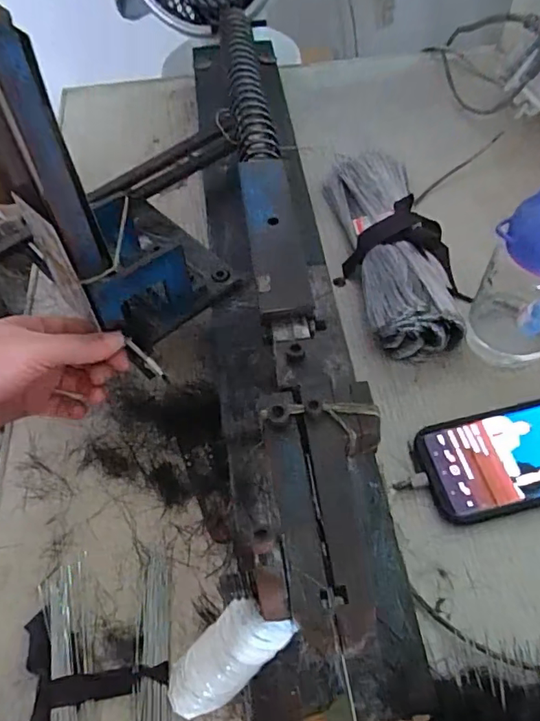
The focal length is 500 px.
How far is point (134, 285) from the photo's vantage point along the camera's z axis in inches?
13.85

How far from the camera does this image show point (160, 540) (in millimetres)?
358

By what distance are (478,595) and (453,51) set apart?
2.239 ft

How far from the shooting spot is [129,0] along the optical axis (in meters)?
1.06

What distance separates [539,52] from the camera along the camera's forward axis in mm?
524

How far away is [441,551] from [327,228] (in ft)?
1.25

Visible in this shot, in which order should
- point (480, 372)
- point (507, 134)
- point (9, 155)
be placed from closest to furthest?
point (9, 155) < point (480, 372) < point (507, 134)

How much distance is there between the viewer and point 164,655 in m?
0.31

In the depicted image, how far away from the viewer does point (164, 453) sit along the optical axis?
15.75 inches

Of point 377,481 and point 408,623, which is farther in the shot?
point 377,481

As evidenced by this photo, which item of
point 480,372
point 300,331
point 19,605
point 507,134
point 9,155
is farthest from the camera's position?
point 507,134

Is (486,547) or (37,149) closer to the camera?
(37,149)

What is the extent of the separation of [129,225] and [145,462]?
0.19 meters

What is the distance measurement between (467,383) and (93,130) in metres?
0.57

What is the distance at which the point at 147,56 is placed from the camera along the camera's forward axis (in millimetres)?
1148

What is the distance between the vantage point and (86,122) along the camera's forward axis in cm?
69.9

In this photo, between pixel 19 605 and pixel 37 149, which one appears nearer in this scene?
pixel 37 149

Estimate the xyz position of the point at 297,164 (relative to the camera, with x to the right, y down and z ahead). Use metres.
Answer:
(0.028, -0.189, 0.518)

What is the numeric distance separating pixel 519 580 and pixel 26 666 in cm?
32.7

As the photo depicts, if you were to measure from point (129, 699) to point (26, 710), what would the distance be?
0.06 metres

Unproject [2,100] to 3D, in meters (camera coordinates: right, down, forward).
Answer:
(-0.131, -0.126, 0.272)

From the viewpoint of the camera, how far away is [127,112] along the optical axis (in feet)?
2.28

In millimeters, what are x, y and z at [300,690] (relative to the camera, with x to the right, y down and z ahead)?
(17, 179, 256)
